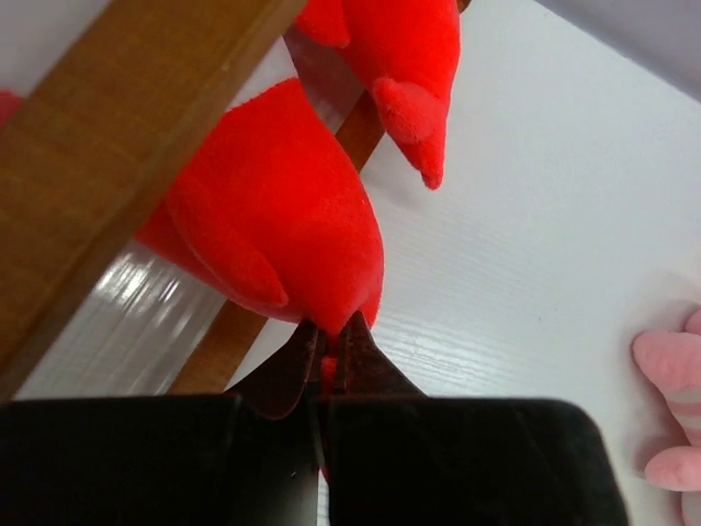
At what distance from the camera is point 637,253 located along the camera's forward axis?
11.74 inches

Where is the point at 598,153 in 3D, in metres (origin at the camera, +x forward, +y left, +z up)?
(0.294, -0.172, 0.076)

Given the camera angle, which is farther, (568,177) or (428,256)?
(568,177)

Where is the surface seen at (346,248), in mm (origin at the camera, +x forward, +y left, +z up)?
(136, 1, 4)

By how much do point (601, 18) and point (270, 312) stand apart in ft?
1.017

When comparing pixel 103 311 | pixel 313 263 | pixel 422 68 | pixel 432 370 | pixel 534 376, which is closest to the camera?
pixel 313 263

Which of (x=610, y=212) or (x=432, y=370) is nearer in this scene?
(x=432, y=370)

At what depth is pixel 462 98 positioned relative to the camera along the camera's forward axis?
26.4 centimetres

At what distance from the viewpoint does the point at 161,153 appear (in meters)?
0.061

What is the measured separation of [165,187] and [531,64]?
289mm

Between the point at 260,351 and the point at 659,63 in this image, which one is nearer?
the point at 260,351

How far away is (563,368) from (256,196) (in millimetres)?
234

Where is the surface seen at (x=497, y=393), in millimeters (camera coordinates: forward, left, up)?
(255, -89, -79)

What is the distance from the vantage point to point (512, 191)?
0.270 metres

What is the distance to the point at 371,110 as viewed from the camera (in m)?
0.218

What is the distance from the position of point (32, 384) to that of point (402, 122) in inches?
7.19

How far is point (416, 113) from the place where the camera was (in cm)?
15.7

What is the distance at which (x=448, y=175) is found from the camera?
0.257 m

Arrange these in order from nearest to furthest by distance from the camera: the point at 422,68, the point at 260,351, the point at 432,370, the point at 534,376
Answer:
the point at 422,68 < the point at 260,351 < the point at 432,370 < the point at 534,376

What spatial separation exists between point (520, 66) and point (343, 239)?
0.219 meters

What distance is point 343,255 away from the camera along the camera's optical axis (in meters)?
0.135

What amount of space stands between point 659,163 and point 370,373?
0.331 m

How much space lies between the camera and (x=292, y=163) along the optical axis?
0.138 metres
